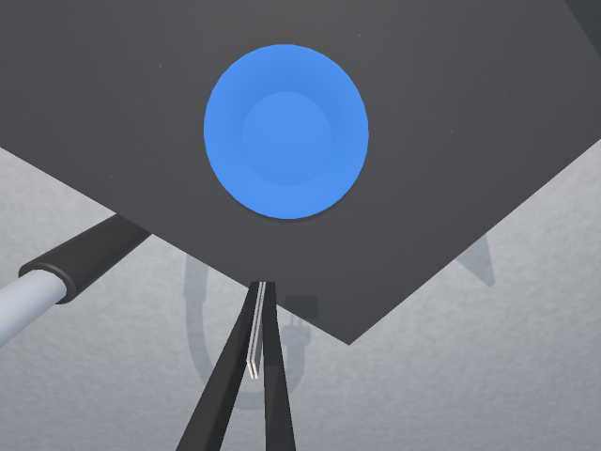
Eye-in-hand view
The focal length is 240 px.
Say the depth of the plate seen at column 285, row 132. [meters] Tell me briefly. 0.32 metres.
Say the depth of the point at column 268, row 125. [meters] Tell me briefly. 0.32 metres.
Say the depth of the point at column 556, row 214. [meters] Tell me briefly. 1.17 metres.
